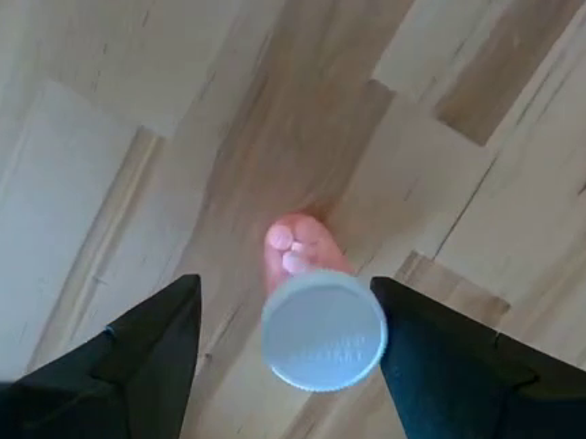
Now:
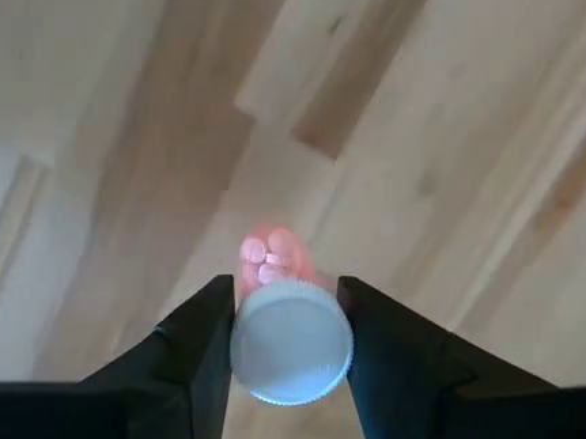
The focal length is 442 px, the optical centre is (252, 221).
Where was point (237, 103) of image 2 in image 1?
[375, 73]
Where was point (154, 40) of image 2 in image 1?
[289, 0]
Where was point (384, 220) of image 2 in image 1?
[535, 217]
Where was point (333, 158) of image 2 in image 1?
[481, 143]
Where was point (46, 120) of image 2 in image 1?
[167, 88]
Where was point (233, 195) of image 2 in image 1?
[361, 179]
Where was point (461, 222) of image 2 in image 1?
out of view
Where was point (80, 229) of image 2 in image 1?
[193, 208]
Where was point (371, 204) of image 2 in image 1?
[522, 197]
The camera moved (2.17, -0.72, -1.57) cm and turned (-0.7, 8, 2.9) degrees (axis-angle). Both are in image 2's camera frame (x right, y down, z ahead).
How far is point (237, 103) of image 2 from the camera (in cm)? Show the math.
Match in image 1: (375, 73)
Lens distortion: small
With the camera's turn undone = (375, 73) rotated by (0.7, -8, -2.9) degrees = (303, 67)
Shift in x = 303 - 237 = 66 px
Pixels from centre = 303 - 252 = 51 px
Depth = (focal length * move right - pixels from centre * move ahead) / shift = (442 * 2.17 - 51 * (-1.57)) / 66 = (959.14 - (-80.07)) / 66 = 1039.21 / 66 = 15.7 cm
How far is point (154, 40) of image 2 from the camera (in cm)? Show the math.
Match in image 1: (289, 0)
Lens distortion: small
With the camera's turn undone = (289, 0) rotated by (0.7, -8, -2.9) degrees = (216, -7)
Shift in x = 216 - 154 = 62 px
Pixels from centre = 216 - 252 = -36 px
Depth = (focal length * move right - pixels from centre * move ahead) / shift = (442 * 2.17 - (-36) * (-1.57)) / 62 = (959.14 - 56.52) / 62 = 902.62 / 62 = 14.6 cm
